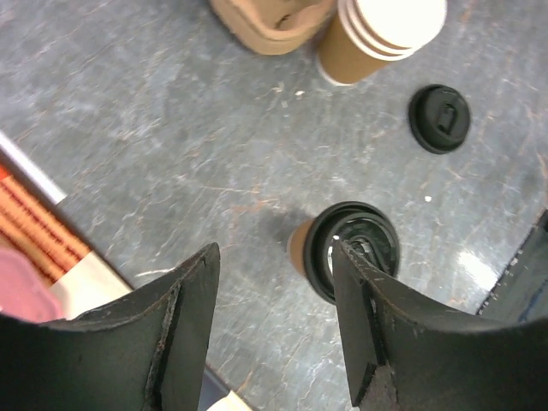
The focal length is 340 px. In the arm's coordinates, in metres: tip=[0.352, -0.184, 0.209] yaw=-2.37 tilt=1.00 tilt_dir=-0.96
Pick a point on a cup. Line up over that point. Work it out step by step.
Cup: pixel (368, 36)
Spot straight below the gripper: (230, 244)
Error right in the image ≈ 0.104 m
Error up in the image ≈ 0.176 m
Image right, in the arm's axes = (cos(yaw), sin(yaw)) = (cos(-2.37), sin(-2.37)) = (-0.717, -0.697)
Image up, in the arm's axes = (-sin(yaw), cos(yaw)) = (0.697, -0.717)
Move = error right * image right + error up * image up = 0.104 * (-0.717, -0.697) + 0.176 * (0.697, -0.717) = (0.048, -0.199) m
Goal = tip + move = (0.352, -0.184) + (0.048, -0.199) = (0.400, -0.383) m
Length of the move = sqrt(0.048^2 + (-0.199)^2) = 0.205 m
Already lined up (within 0.02 m)? 0.205 >= 0.02, so no
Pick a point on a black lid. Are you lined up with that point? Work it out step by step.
Black lid: pixel (438, 109)
Spot straight below the gripper: (230, 244)
Error right in the image ≈ 0.248 m
Error up in the image ≈ 0.162 m
Image right, in the arm's axes = (cos(yaw), sin(yaw)) = (cos(-2.37), sin(-2.37)) = (-0.717, -0.697)
Image up, in the arm's axes = (-sin(yaw), cos(yaw)) = (0.697, -0.717)
Move = error right * image right + error up * image up = 0.248 * (-0.717, -0.697) + 0.162 * (0.697, -0.717) = (-0.065, -0.289) m
Goal = tip + move = (0.352, -0.184) + (-0.065, -0.289) = (0.287, -0.473) m
Length of the move = sqrt((-0.065)^2 + (-0.289)^2) = 0.296 m
Lined up (within 0.02 m)? 0.296 >= 0.02, so no
